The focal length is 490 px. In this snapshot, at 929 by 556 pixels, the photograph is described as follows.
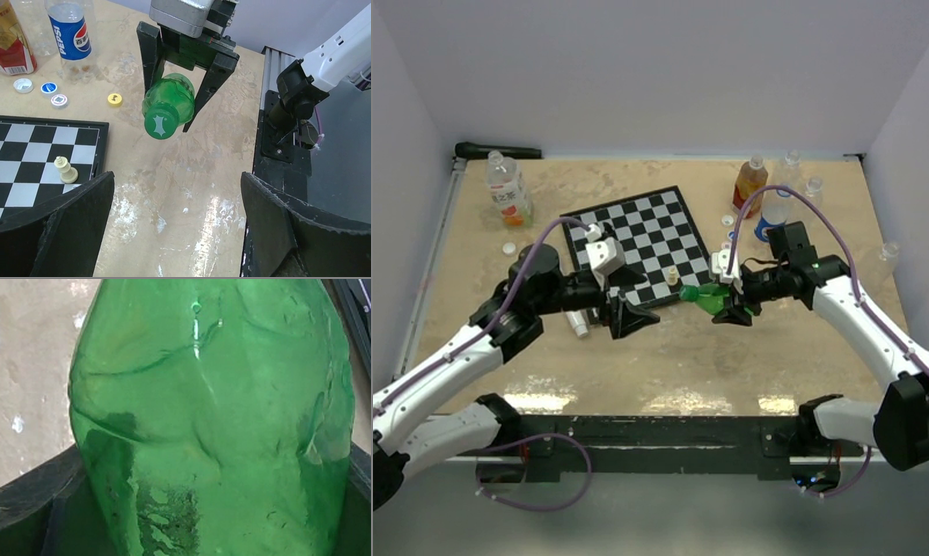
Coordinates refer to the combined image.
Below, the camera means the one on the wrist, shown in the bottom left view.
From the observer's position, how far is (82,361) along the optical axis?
0.09 m

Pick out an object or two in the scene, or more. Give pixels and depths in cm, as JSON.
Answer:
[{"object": "bottle", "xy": [215, 423], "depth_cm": 7.9}]

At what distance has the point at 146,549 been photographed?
0.09 m

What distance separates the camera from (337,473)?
0.306 feet

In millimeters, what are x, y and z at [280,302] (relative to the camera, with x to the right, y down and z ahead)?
(16, -19, 78)

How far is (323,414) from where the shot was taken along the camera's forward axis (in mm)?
85

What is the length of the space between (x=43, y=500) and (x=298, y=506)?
4.5cm

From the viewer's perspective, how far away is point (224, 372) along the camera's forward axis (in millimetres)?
77

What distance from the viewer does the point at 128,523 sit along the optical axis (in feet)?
0.30

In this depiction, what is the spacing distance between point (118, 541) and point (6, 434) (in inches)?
8.16

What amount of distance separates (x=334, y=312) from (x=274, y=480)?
0.112ft

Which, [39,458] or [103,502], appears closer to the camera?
[103,502]

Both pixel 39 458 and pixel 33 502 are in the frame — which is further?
pixel 39 458

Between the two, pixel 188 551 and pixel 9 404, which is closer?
pixel 188 551

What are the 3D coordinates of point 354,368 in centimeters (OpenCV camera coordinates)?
(10.0, -2.9, 27.9)

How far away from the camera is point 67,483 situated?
3.81 inches

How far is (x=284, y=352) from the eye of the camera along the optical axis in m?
0.08
